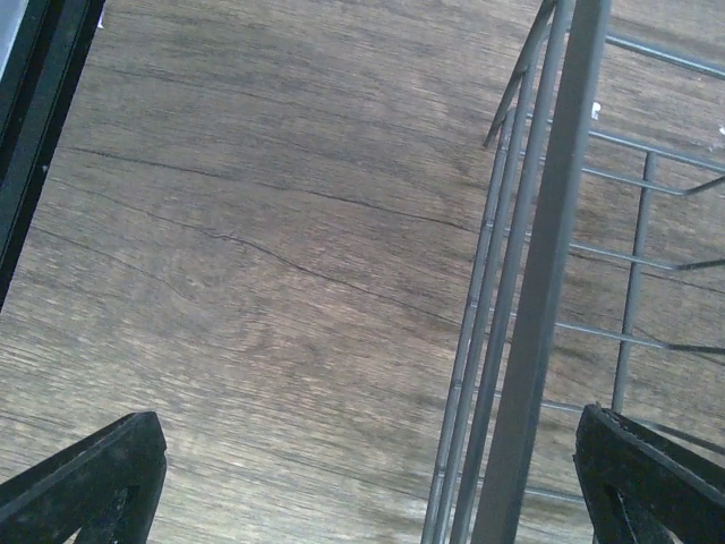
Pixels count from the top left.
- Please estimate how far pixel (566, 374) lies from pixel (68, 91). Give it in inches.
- It's about 9.7 in.
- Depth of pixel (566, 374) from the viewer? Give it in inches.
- Estimated at 7.2 in.
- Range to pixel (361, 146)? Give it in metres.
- About 0.185 m from the camera.
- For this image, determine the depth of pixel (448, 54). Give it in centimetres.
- It's 19.2 cm away.
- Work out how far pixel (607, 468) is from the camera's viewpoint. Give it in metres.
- Maybe 0.082 m.
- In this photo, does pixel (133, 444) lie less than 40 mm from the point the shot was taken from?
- No
